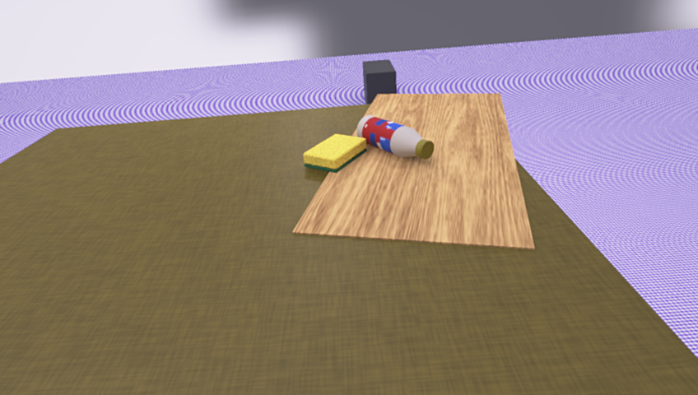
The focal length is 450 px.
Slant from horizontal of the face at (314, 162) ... 89°
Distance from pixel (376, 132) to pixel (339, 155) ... 87 mm
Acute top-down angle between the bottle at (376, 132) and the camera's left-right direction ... 52°
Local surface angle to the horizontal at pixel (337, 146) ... 0°
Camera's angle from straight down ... 62°
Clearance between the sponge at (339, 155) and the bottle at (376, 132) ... 5 mm
